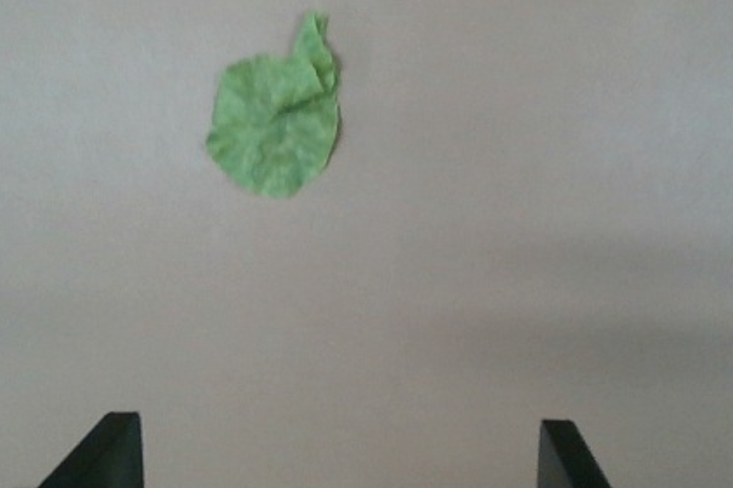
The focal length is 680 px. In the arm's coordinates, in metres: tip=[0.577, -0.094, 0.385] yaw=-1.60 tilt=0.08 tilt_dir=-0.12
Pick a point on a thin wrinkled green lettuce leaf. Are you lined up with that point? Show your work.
Thin wrinkled green lettuce leaf: pixel (277, 112)
Going straight down, the gripper lands at: (369, 269)
Offset right in the image ≈ -0.071 m
Offset up in the image ≈ 0.129 m
Image right, in the arm's axes = (cos(yaw), sin(yaw)) = (cos(-1.60), sin(-1.60)) = (-0.029, -1.000)
Image up, in the arm's axes = (-sin(yaw), cos(yaw)) = (1.000, -0.029)
Move = offset right × image right + offset up × image up = -0.071 × (-0.029, -1.000) + 0.129 × (1.000, -0.029) = (0.131, 0.067) m
New position = tip + move = (0.577, -0.094) + (0.131, 0.067) = (0.708, -0.027) m
Distance to move = √(0.131² + 0.067²) = 0.147 m
Lined up (within 0.02 m)? 0.147 ≥ 0.02, so no
